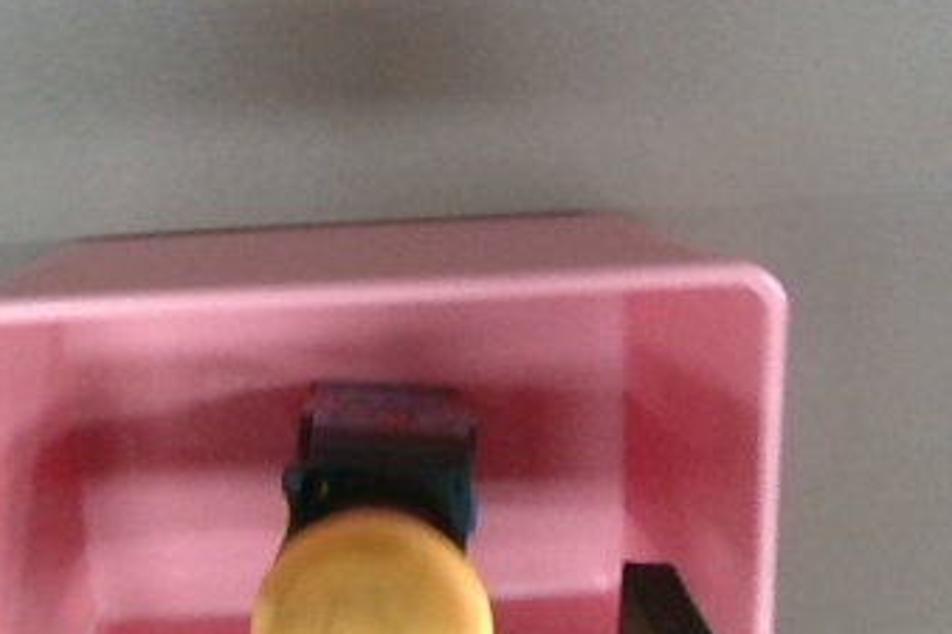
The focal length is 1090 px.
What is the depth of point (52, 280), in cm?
19.7
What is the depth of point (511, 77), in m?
0.241
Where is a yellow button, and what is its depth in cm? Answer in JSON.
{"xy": [370, 624], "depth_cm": 17.1}
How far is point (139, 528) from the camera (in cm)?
25.5
